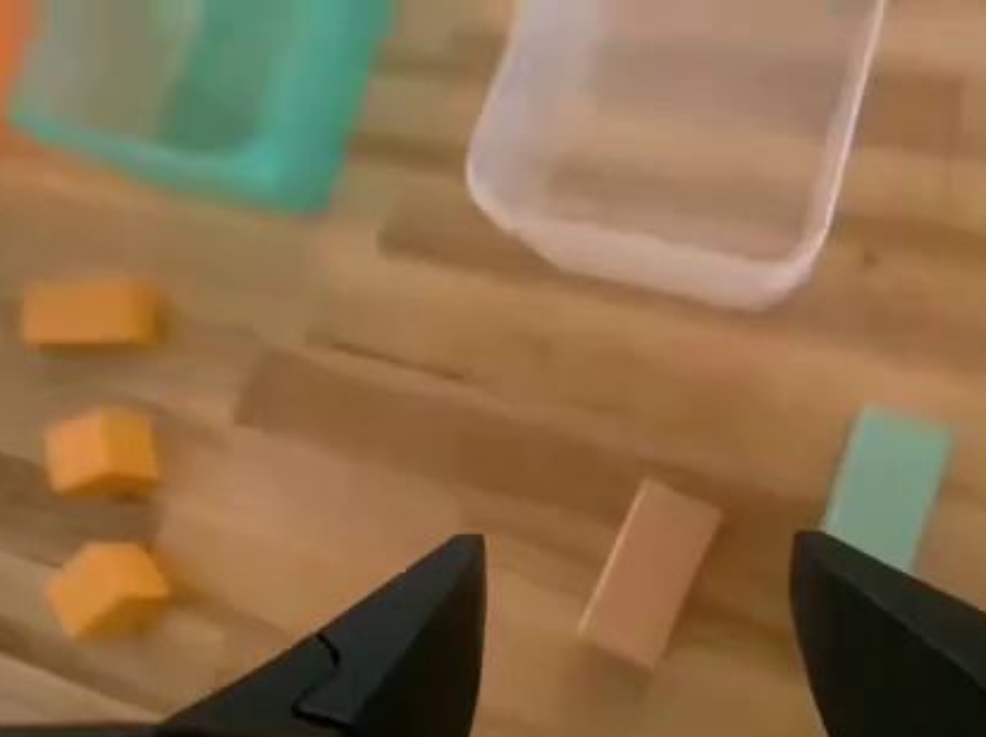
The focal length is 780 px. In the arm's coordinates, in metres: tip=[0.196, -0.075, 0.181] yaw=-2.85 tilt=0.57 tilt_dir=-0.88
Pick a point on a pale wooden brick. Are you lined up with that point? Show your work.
Pale wooden brick: pixel (648, 573)
Spot straight below the gripper: (724, 562)
Error right in the picture ≈ -0.026 m
Error up in the picture ≈ -0.004 m
Picture right, in the arm's axes = (cos(yaw), sin(yaw)) = (cos(-2.85), sin(-2.85)) = (-0.958, -0.287)
Picture up, in the arm's axes = (-sin(yaw), cos(yaw)) = (0.287, -0.958)
Move = error right * picture right + error up * picture up = -0.026 * (-0.958, -0.287) + (-0.004) * (0.287, -0.958) = (0.024, 0.011) m
Goal = tip + move = (0.196, -0.075) + (0.024, 0.011) = (0.220, -0.064) m
Distance to move = sqrt(0.024^2 + 0.011^2) = 0.026 m
Lined up (within 0.02 m)? 0.026 >= 0.02, so no
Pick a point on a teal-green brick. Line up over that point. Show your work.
Teal-green brick: pixel (886, 485)
Spot straight below the gripper: (724, 562)
Error right in the picture ≈ 0.057 m
Error up in the picture ≈ 0.027 m
Picture right, in the arm's axes = (cos(yaw), sin(yaw)) = (cos(-2.85), sin(-2.85)) = (-0.958, -0.287)
Picture up, in the arm's axes = (-sin(yaw), cos(yaw)) = (0.287, -0.958)
Move = error right * picture right + error up * picture up = 0.057 * (-0.958, -0.287) + 0.027 * (0.287, -0.958) = (-0.047, -0.042) m
Goal = tip + move = (0.196, -0.075) + (-0.047, -0.042) = (0.149, -0.117) m
Distance to move = sqrt((-0.047)^2 + (-0.042)^2) = 0.063 m
Lined up to begin with (within 0.02 m)? 0.063 >= 0.02, so no
